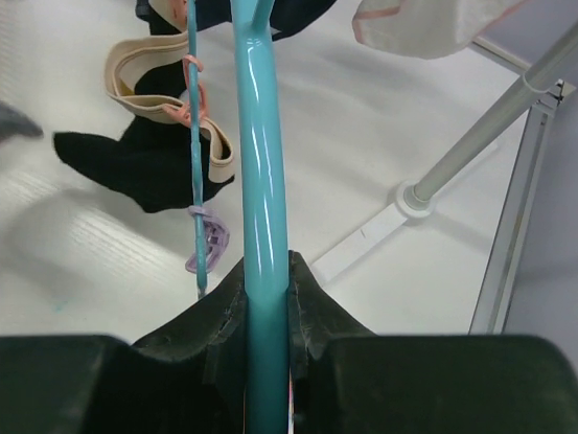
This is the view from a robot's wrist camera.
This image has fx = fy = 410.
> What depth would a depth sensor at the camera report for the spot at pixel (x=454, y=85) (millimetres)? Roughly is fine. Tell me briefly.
It's roughly 634 mm from the lens.
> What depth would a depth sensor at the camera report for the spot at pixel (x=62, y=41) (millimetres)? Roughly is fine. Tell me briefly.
It's roughly 530 mm from the lens.
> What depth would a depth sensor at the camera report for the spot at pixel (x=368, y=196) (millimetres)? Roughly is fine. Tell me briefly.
It's roughly 547 mm from the lens.
